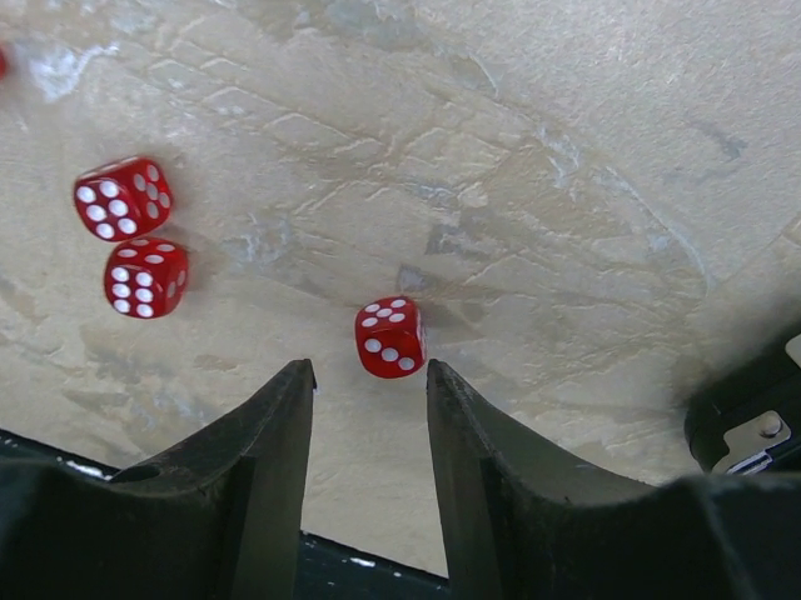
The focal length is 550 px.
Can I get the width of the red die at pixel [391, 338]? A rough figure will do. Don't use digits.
Eighteen millimetres.
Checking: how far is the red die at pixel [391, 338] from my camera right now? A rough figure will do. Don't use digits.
One hundred forty-eight millimetres.
